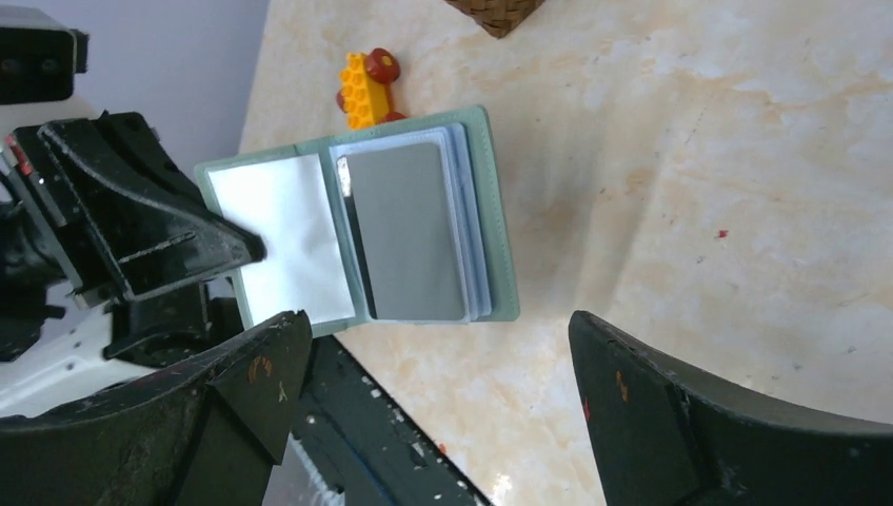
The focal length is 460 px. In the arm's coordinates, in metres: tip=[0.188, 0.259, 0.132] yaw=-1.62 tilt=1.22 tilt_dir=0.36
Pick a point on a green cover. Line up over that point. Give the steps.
Green cover: pixel (470, 116)
Where the gripper would land: (610, 324)
Error right in the picture ≈ -0.013 m
Error up in the picture ≈ 0.086 m
Picture right, in the arm's axes = (cos(yaw), sin(yaw)) = (cos(-1.62), sin(-1.62)) = (-0.049, -0.999)
Picture up, in the arm's axes = (-sin(yaw), cos(yaw)) = (0.999, -0.049)
Move = error right · picture right + error up · picture up = -0.013 · (-0.049, -0.999) + 0.086 · (0.999, -0.049) = (0.087, 0.009) m
Goal = tip + move = (0.188, 0.259) + (0.087, 0.009) = (0.275, 0.268) m
Length of the move = √(0.087² + 0.009²) = 0.087 m
Lined up before the move (within 0.02 m)? 0.087 ≥ 0.02, so no
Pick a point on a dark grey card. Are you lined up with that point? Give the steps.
Dark grey card: pixel (398, 187)
Where the gripper would land: (610, 324)
Error right in the picture ≈ -0.047 m
Error up in the picture ≈ 0.061 m
Picture right, in the arm's axes = (cos(yaw), sin(yaw)) = (cos(-1.62), sin(-1.62)) = (-0.049, -0.999)
Picture up, in the arm's axes = (-sin(yaw), cos(yaw)) = (0.999, -0.049)
Move = error right · picture right + error up · picture up = -0.047 · (-0.049, -0.999) + 0.061 · (0.999, -0.049) = (0.063, 0.044) m
Goal = tip + move = (0.188, 0.259) + (0.063, 0.044) = (0.251, 0.303) m
Length of the move = √(0.063² + 0.044²) = 0.077 m
Lined up (within 0.02 m)? 0.077 ≥ 0.02, so no
